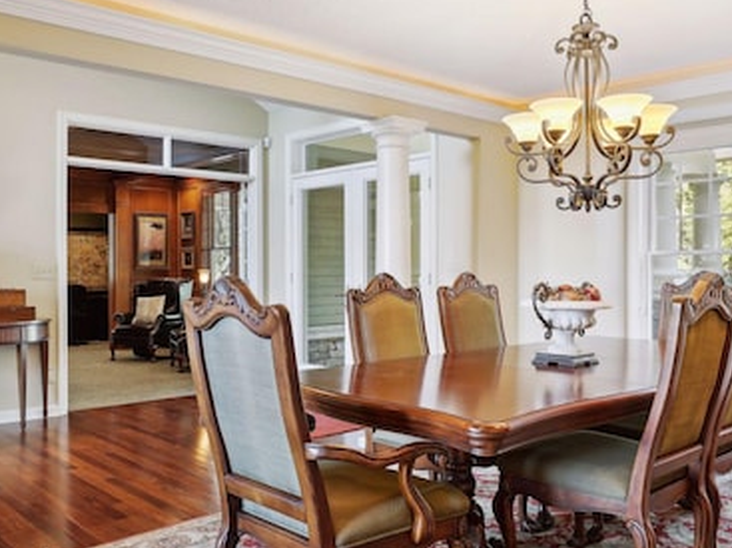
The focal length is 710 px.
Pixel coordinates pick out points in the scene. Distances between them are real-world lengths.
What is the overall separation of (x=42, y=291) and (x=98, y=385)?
1.79 meters

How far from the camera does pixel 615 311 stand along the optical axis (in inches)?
212

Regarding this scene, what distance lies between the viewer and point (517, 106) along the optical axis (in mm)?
5589

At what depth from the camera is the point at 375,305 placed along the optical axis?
11.3 ft

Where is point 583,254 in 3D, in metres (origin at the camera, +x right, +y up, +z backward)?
(1.65, 0.15, -5.47)

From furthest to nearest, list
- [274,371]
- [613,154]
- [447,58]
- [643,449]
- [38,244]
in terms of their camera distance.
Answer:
[38,244] > [447,58] > [613,154] > [643,449] > [274,371]

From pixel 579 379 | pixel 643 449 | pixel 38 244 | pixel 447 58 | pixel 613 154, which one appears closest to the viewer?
pixel 643 449

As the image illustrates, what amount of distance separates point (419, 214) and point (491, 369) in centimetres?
312

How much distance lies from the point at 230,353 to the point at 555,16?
2.77 metres

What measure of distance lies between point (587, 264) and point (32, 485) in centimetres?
406

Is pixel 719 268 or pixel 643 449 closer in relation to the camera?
pixel 643 449

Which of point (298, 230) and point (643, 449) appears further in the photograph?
point (298, 230)

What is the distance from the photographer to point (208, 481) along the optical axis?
3.85 meters

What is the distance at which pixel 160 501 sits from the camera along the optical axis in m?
3.51

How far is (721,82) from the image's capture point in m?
4.75

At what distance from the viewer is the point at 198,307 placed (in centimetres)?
207

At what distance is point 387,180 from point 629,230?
187cm

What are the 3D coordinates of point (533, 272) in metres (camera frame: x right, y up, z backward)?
(1.35, 0.01, -5.80)

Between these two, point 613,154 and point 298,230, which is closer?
point 613,154

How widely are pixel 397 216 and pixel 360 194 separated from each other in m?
1.61

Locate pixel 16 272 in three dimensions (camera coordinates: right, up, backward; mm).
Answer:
(-2695, 15, -5342)

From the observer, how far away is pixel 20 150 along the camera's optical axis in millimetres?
5357

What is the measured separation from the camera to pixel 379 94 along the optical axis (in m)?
4.73
